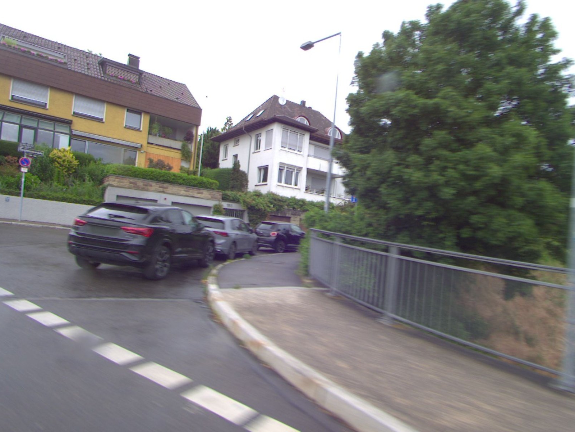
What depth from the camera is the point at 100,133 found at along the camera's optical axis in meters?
25.5

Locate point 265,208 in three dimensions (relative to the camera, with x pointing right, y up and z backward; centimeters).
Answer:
(-156, 50, -2578)

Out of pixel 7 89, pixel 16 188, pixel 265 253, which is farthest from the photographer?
pixel 7 89

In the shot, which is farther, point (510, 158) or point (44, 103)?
point (44, 103)

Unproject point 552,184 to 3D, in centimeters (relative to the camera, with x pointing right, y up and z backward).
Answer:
(704, 81, -933)

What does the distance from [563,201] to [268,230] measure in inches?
444

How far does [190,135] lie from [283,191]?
9997 millimetres

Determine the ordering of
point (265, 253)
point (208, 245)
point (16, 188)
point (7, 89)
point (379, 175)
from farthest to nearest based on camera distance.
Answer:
point (7, 89) > point (16, 188) > point (265, 253) > point (208, 245) > point (379, 175)

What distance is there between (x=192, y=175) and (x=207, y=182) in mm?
1347

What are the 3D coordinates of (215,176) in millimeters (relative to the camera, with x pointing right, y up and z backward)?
(-5667, 2991, -28281)

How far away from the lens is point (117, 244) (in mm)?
6801

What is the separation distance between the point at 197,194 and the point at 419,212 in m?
17.6

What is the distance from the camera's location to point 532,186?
8648 millimetres

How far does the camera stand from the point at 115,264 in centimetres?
695

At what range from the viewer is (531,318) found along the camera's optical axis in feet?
47.6

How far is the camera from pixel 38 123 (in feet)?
75.2

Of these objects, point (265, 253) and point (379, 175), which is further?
point (265, 253)

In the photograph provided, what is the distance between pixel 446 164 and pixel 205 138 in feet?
146

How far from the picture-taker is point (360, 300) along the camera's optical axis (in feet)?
34.3

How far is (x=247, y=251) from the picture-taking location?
1388 cm

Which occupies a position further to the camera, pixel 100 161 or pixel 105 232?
pixel 100 161

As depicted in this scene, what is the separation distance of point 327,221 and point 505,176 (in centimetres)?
552

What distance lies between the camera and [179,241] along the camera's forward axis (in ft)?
26.8
